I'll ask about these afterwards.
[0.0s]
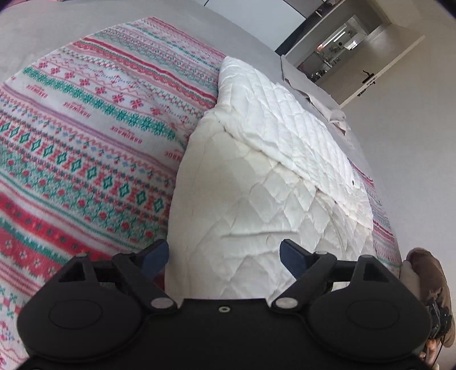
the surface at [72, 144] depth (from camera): 0.16 metres
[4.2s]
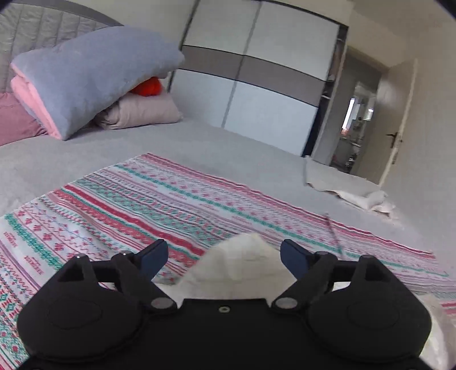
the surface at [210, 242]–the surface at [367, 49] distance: 3.00 metres
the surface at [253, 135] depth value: 2.08 metres
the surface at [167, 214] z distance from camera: 0.36 metres
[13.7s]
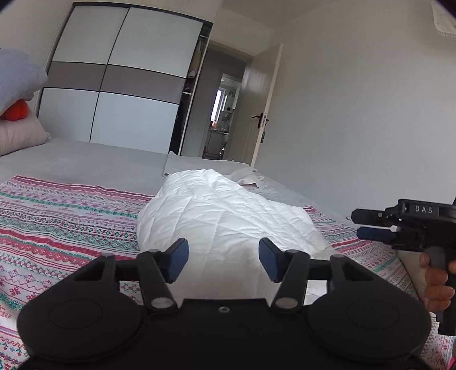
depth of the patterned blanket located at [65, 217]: 0.34 metres
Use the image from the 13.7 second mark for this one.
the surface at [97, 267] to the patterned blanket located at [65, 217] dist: 0.37 metres
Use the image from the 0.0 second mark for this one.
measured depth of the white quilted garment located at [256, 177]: 0.25 metres
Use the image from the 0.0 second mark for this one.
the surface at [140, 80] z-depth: 0.26 metres
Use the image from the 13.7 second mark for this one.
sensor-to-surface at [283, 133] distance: 2.02 metres
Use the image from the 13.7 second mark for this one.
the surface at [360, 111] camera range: 1.27 metres
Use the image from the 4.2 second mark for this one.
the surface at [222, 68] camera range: 1.92 metres
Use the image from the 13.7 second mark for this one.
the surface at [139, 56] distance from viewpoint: 1.70 metres
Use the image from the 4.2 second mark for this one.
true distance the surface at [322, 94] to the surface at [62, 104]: 2.13 metres
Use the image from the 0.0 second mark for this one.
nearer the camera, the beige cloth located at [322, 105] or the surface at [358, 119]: the beige cloth located at [322, 105]
